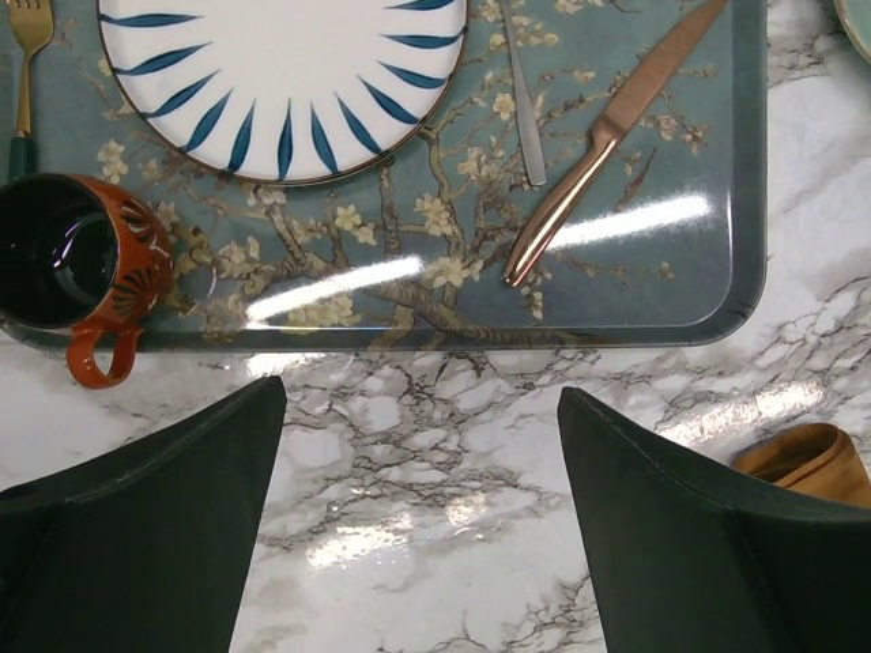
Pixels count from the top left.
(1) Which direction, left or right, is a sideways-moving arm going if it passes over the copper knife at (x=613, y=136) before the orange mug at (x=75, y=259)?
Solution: left
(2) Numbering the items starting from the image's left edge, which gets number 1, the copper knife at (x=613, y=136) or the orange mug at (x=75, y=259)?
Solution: the orange mug
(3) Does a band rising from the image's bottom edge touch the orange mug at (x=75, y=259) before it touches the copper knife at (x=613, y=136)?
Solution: yes
